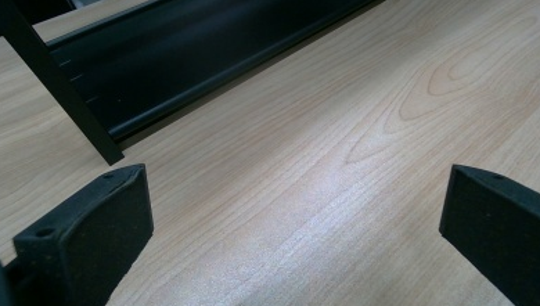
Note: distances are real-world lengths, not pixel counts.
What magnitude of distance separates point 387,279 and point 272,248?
41 mm

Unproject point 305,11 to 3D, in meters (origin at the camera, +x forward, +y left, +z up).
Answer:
(0.226, -0.026, 0.105)

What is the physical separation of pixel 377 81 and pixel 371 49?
3.6cm

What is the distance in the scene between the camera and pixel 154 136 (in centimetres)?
16.4

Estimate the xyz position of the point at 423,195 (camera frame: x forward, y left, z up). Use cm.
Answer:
(12.0, -6.1, -1.7)

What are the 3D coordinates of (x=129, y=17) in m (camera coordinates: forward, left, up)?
(0.261, 0.123, 0.119)

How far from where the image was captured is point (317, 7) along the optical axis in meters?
0.23

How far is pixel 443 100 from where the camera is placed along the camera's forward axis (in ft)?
0.52

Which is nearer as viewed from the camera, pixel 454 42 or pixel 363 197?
pixel 363 197

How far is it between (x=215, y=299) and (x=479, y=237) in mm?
81

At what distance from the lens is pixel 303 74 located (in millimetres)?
188

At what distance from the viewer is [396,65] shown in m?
0.18

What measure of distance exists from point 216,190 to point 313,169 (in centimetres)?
4.5

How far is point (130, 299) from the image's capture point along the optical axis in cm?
10.4

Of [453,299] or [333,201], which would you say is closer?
[453,299]

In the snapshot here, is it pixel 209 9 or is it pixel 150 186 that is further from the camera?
pixel 209 9

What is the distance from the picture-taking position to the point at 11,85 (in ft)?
0.74

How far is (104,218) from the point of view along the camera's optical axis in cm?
6.5

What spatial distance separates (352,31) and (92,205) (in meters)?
0.21

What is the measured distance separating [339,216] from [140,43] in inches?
7.67

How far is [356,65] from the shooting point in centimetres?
18.9

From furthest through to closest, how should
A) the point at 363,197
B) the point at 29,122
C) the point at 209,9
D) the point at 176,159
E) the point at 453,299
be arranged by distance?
1. the point at 209,9
2. the point at 29,122
3. the point at 176,159
4. the point at 363,197
5. the point at 453,299

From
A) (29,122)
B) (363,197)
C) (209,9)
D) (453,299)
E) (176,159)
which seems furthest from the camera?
(209,9)
